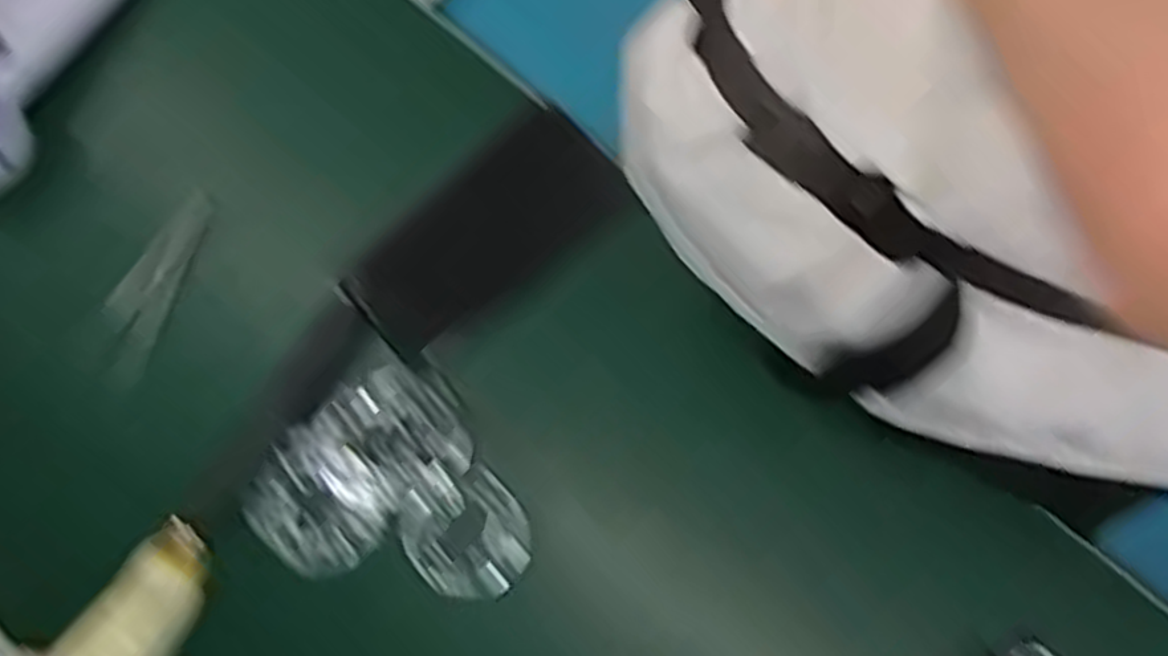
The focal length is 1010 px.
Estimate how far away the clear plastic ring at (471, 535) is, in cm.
53.0
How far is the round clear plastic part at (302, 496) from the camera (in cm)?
52.5
